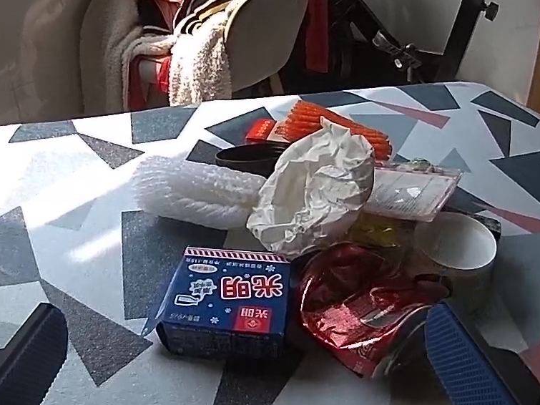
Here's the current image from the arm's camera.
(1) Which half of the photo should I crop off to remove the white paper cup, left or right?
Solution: right
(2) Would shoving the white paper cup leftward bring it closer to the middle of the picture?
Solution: yes
